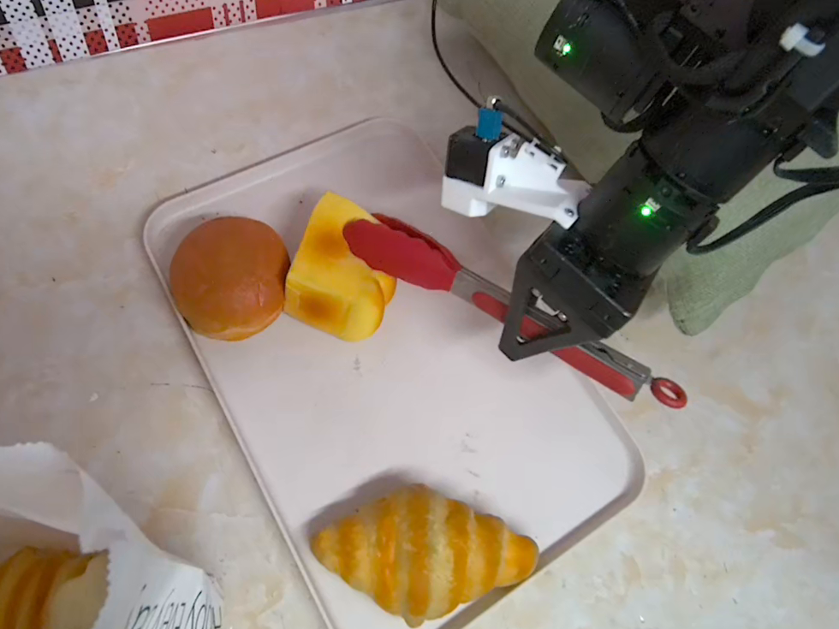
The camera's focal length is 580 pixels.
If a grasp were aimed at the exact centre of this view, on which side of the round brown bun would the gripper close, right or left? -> right
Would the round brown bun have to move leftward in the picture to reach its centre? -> no
